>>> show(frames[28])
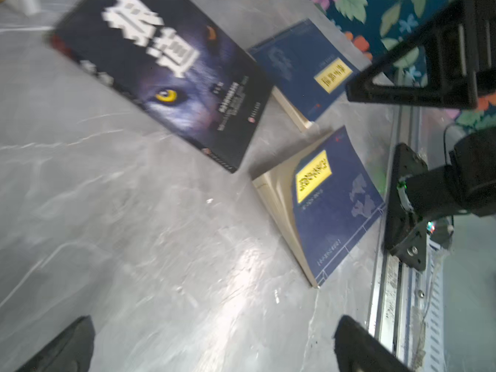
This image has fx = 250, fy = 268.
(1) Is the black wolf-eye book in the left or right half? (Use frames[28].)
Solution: Left
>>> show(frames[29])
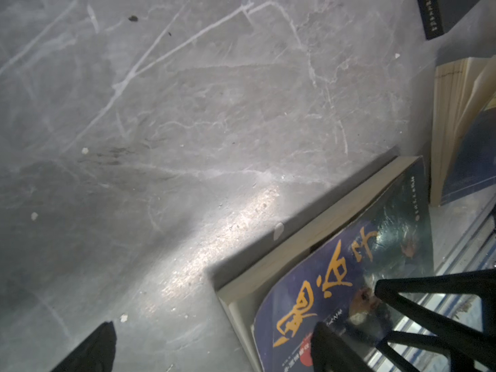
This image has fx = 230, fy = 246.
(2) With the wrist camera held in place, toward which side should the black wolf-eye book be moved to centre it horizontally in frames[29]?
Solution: Left
